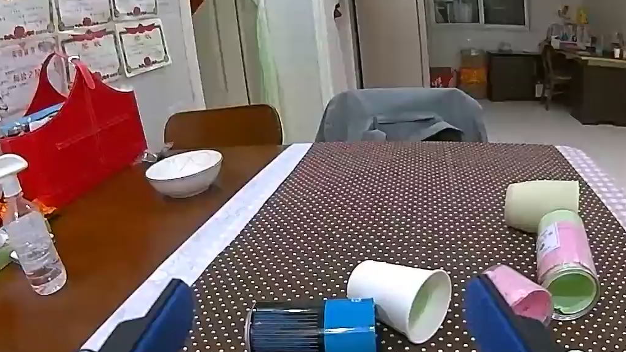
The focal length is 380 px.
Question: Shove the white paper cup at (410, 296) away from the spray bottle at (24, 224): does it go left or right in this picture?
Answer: right

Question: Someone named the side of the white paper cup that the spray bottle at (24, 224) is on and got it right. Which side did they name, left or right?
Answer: left

